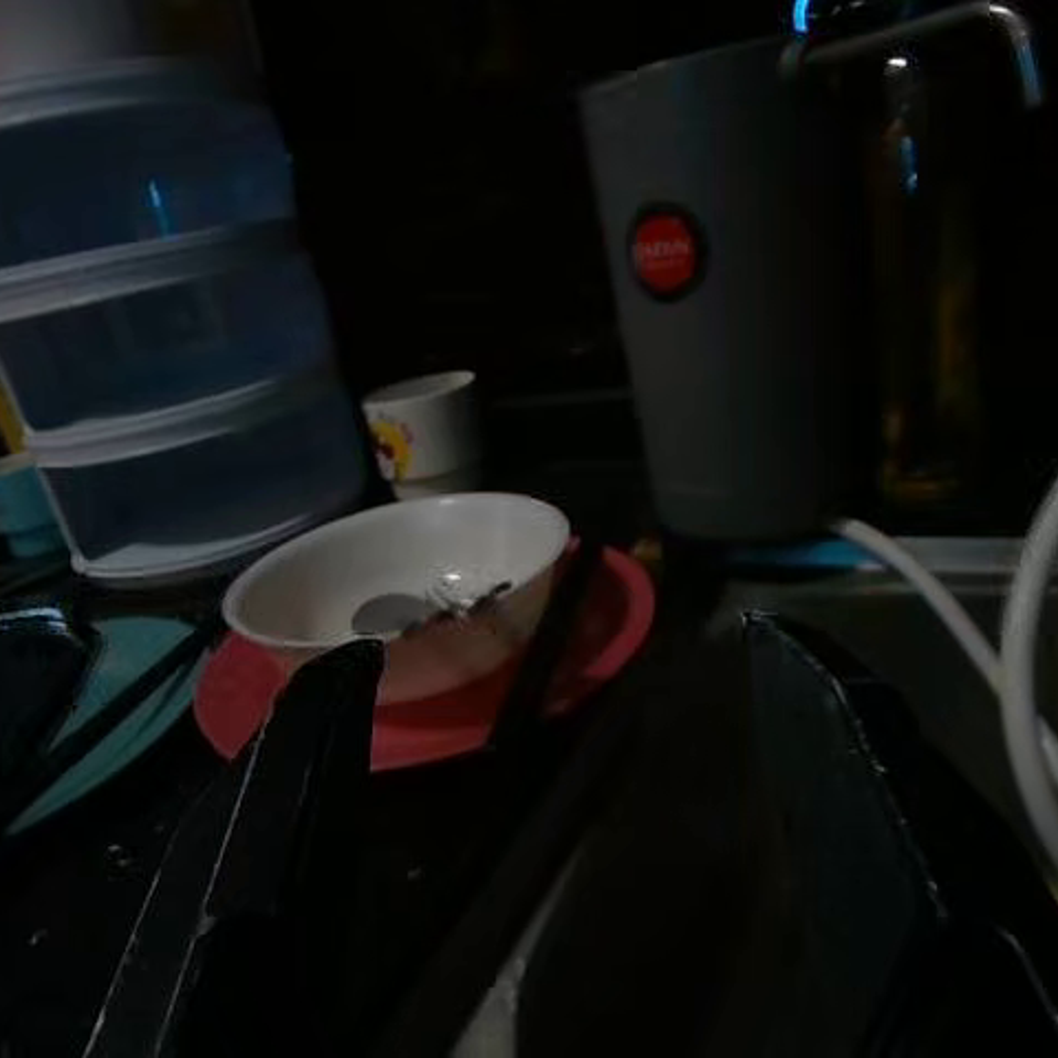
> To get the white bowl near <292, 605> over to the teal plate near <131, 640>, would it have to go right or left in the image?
Left.
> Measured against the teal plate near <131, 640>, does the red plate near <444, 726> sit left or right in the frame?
Right.
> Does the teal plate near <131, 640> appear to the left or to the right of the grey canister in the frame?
Left.
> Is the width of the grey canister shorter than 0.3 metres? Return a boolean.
True
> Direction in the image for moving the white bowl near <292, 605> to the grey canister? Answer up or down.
Up.
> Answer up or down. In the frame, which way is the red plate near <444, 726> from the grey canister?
Down.
